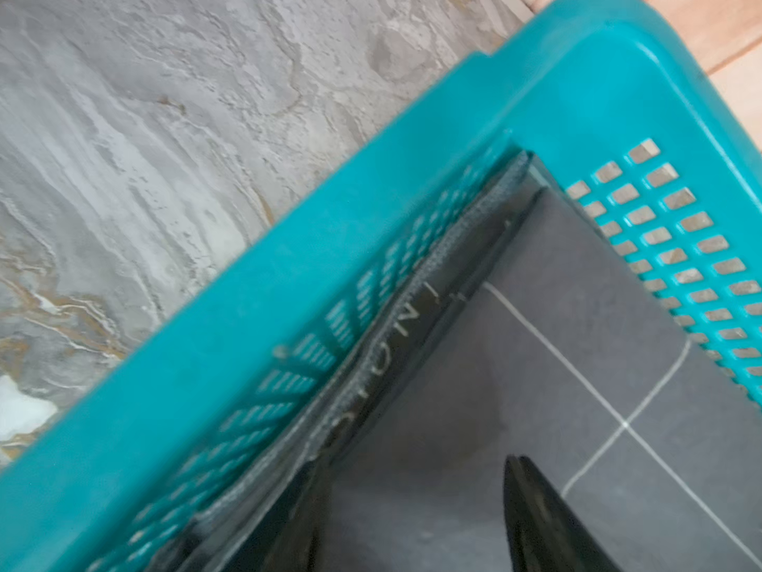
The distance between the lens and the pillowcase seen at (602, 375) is 13 cm.
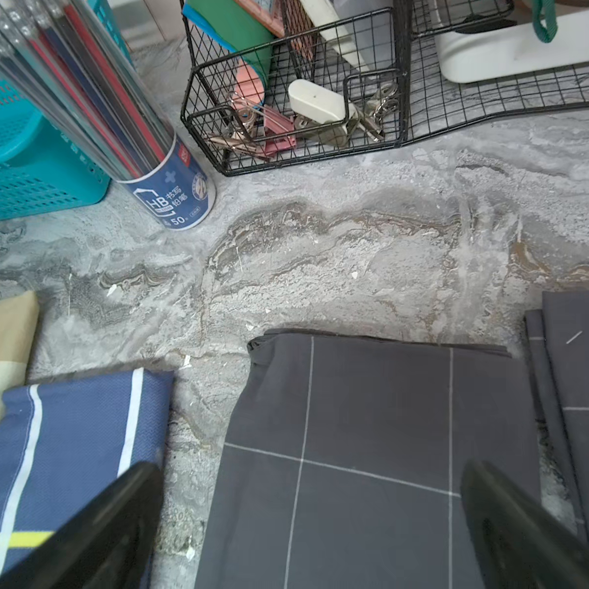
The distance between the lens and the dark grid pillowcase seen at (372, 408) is 21 cm.
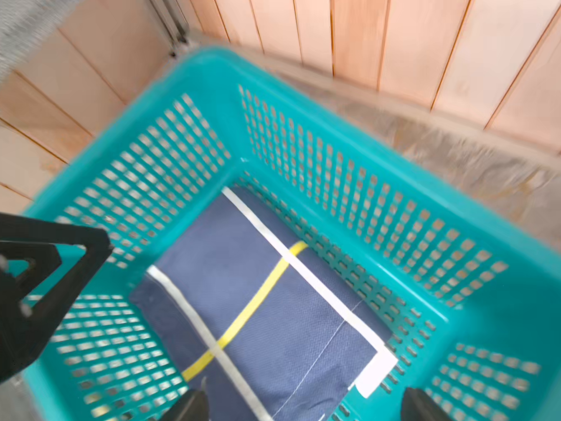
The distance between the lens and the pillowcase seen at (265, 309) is 26 cm.
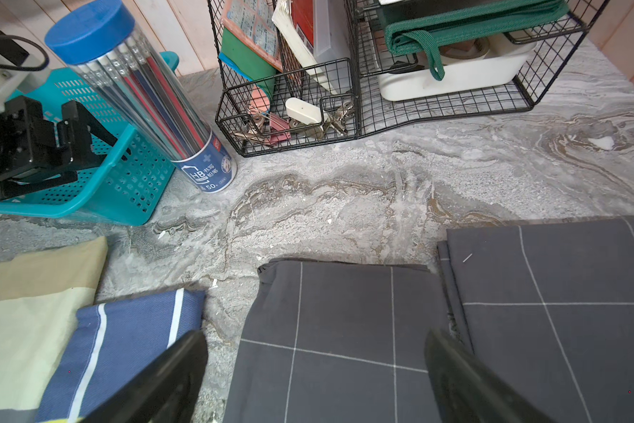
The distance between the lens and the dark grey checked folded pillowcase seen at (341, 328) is 22 cm.
